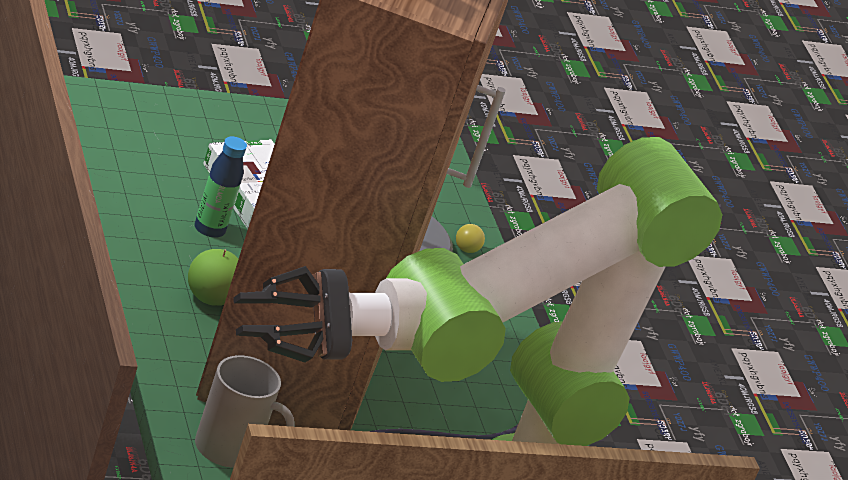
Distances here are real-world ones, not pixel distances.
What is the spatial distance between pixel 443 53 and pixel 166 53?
7.772ft

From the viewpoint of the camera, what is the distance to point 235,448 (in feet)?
12.02

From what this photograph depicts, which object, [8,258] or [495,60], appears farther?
[495,60]

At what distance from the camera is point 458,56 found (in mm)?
3446

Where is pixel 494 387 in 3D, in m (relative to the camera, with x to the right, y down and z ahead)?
(0.091, 0.191, 3.965)

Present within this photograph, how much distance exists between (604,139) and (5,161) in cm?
218.4

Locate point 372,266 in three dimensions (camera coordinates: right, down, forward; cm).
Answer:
(-6.1, 3.1, 361.5)

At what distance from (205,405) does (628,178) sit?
58.3 centimetres

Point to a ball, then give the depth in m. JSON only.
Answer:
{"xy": [470, 238], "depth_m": 4.173}

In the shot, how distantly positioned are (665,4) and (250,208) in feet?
8.38

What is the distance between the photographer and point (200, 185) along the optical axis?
13.601ft

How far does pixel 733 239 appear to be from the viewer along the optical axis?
19.030 ft

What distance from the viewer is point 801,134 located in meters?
6.20

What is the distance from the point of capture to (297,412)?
3.75 m

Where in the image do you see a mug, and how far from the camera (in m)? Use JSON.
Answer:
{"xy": [237, 406], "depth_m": 3.627}

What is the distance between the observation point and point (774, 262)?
18.950ft

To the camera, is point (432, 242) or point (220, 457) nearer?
point (220, 457)

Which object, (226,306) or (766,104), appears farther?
(766,104)

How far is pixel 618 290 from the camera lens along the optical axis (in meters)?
3.60
